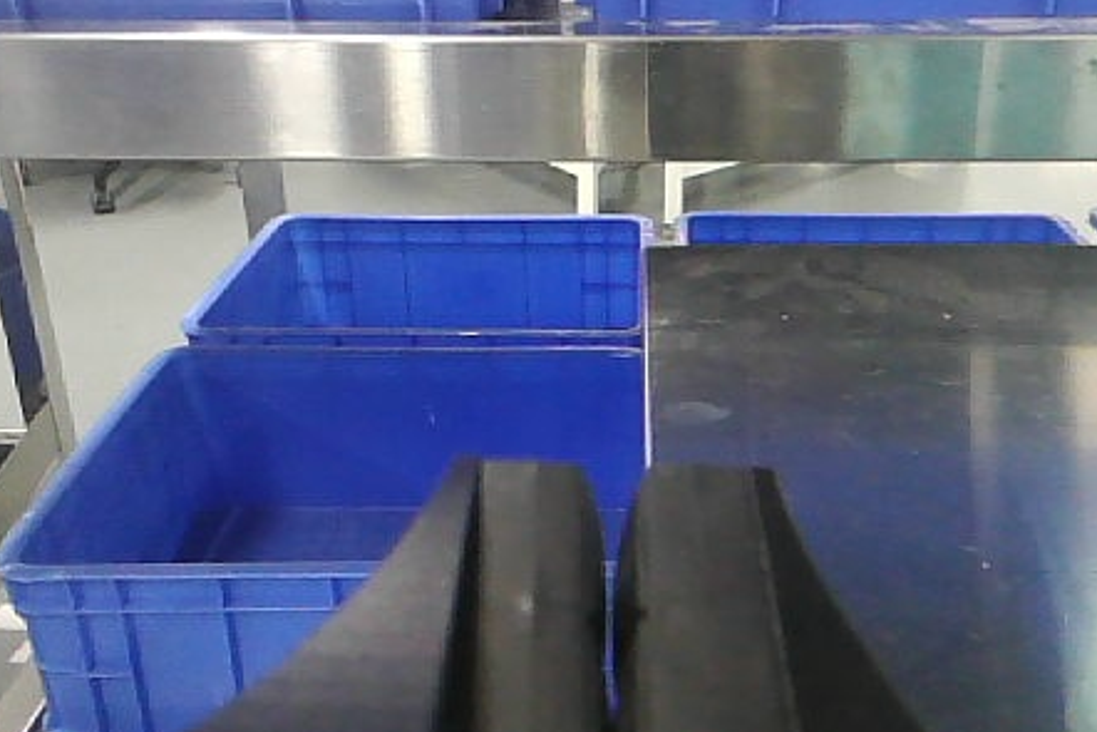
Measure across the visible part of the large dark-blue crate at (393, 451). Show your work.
Physical size ≈ 53.9 cm
Edge pixels: (21, 615), (625, 350)
Size in the image = sqrt((625 - 21)^2 + (615 - 350)^2) = 660 px
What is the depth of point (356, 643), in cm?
8.6
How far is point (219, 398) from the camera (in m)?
1.159
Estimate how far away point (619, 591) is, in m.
0.104
